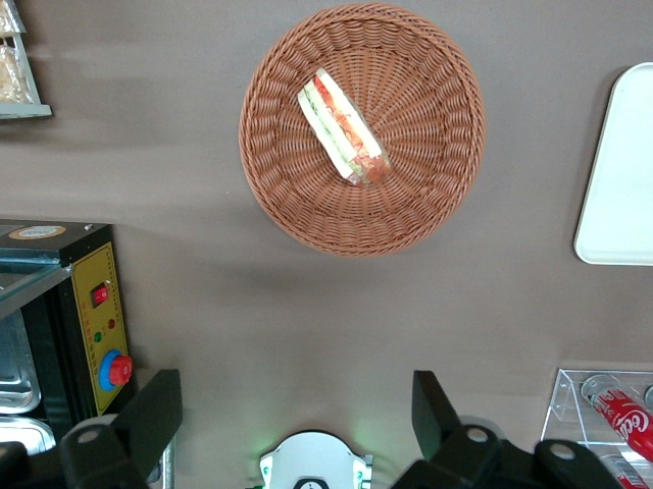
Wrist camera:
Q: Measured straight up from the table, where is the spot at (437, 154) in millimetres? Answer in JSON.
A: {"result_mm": 16}
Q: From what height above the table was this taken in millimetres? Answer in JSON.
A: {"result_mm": 548}
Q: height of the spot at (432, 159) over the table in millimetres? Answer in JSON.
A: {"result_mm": 15}
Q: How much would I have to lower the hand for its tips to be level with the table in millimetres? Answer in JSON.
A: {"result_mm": 411}
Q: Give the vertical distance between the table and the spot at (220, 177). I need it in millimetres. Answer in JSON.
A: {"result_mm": 0}
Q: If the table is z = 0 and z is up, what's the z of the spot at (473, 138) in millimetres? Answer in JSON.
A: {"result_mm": 59}
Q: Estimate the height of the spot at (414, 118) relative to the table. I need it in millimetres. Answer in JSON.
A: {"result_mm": 16}
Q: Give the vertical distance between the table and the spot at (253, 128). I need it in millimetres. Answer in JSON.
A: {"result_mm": 50}
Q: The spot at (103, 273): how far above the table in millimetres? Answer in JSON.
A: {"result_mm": 46}
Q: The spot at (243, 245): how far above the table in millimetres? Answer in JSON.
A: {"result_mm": 0}
